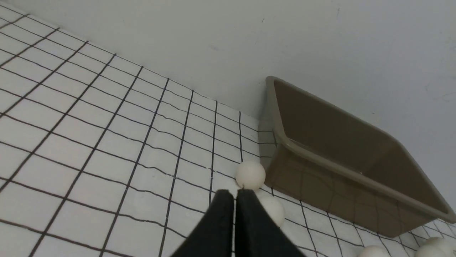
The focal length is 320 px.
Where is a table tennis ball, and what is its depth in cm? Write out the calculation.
Position in the image: (250, 174)
Opposite edges: (236, 171), (264, 178)
Apparent span = √((264 - 236)² + (178 - 171)²) = 29 px
Real span ≈ 3.9 cm
Distance from the camera = focal length × real span / apparent span = 320 × 3.9 / 29 = 43.0 cm
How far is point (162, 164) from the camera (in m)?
0.39
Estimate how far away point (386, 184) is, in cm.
58.2
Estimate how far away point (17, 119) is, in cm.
34.0
